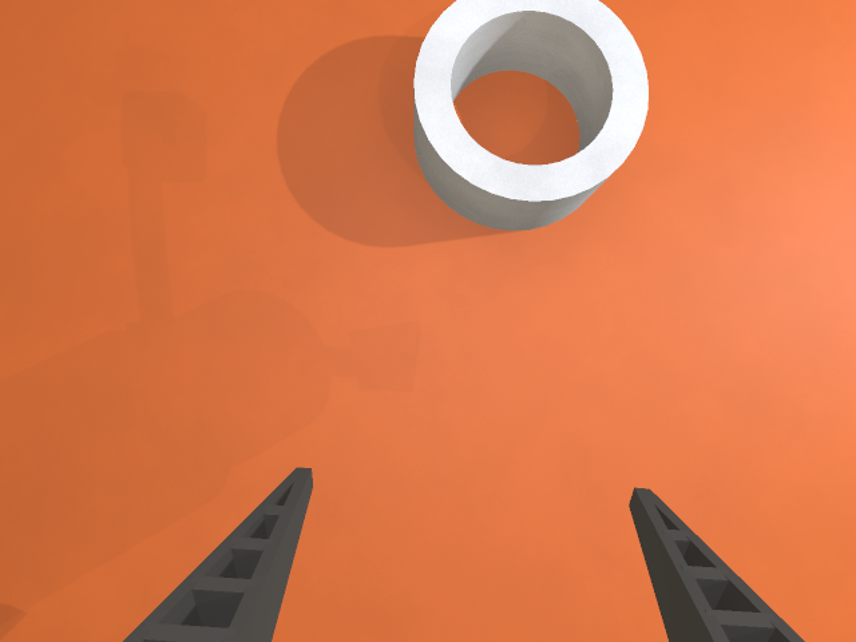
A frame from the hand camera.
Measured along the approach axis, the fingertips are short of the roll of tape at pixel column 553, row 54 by 8.2 in.
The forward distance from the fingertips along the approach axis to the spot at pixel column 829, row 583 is 3.3 in.
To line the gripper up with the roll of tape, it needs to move 1.8 in to the right.
